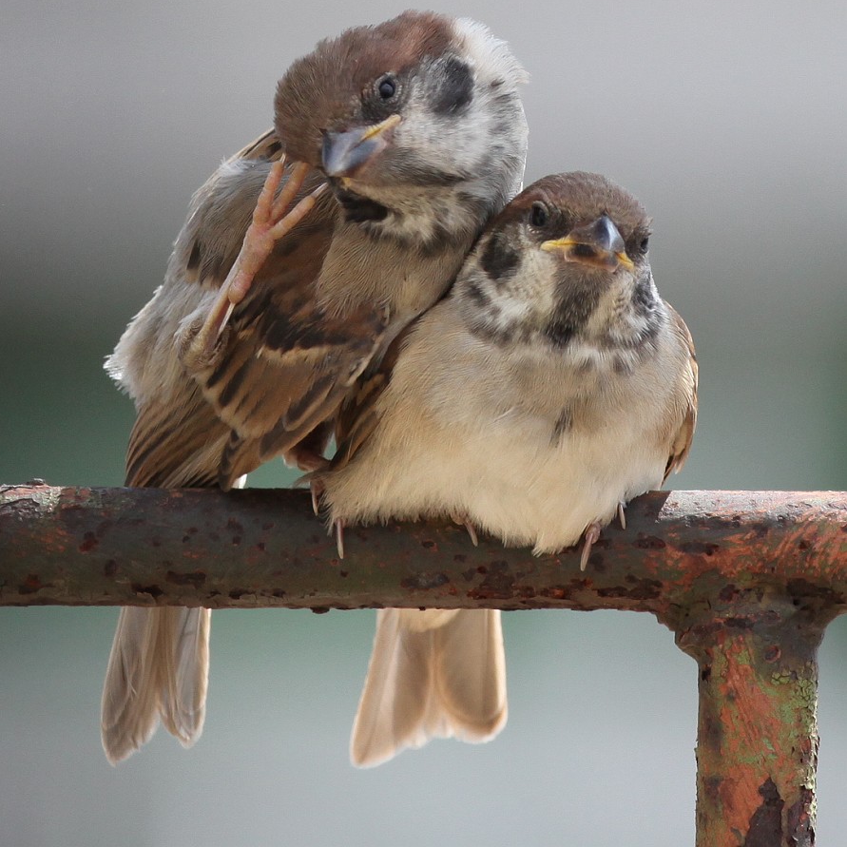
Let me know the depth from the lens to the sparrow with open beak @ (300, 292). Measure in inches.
About 10 in

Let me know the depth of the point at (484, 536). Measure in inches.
About 10 in

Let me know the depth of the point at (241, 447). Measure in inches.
About 10 in

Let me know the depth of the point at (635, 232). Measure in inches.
About 10 in

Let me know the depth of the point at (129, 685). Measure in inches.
About 12 in

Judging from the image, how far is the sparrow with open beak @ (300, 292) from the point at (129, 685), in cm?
About 8 cm

